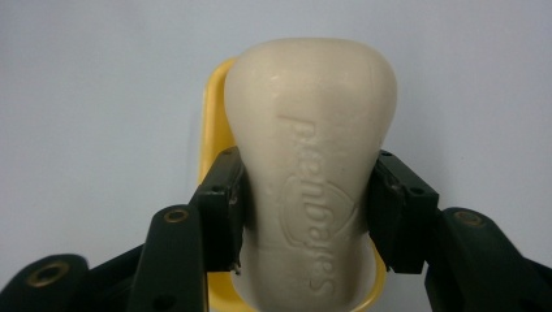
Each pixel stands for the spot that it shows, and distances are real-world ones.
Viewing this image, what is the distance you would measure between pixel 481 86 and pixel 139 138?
23.0 cm

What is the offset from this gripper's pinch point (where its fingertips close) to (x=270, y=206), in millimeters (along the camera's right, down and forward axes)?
(-10, 7, -34)

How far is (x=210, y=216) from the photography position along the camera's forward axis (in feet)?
0.233

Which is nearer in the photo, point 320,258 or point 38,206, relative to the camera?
point 320,258

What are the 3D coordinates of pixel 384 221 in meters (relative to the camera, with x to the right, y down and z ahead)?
(0.030, 0.018, 0.078)

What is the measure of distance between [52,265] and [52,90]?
0.539 feet

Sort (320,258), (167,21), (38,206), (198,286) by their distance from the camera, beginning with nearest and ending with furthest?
(198,286), (320,258), (38,206), (167,21)

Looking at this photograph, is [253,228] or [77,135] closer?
[253,228]

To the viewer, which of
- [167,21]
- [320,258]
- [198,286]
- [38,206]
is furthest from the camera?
[167,21]

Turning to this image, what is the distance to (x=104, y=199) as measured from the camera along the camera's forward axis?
166 millimetres

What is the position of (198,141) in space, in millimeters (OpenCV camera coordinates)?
(-48, -9, 175)

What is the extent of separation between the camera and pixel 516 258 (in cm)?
5.6

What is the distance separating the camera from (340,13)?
0.646 feet

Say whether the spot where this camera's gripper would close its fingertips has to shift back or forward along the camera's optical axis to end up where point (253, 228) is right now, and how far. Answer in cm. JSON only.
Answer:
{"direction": "back", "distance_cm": 2.8}

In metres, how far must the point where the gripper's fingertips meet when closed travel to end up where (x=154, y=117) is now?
0.110

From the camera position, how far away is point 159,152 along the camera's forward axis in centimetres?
17.3

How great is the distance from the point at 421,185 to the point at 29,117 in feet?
0.702

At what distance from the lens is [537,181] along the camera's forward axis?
186 millimetres

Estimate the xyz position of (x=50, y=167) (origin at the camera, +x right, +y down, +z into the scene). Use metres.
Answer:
(-0.134, 0.007, 0.167)

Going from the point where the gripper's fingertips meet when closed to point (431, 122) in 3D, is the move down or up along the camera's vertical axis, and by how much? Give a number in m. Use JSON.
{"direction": "up", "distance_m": 0.029}

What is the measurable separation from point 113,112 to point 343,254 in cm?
16.2

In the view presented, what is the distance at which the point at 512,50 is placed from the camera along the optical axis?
0.202m

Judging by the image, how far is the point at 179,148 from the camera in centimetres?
17.4

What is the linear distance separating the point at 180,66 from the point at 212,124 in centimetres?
6.5

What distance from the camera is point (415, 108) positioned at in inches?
7.44

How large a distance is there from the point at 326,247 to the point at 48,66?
20.2cm

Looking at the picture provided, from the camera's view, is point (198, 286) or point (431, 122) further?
point (431, 122)
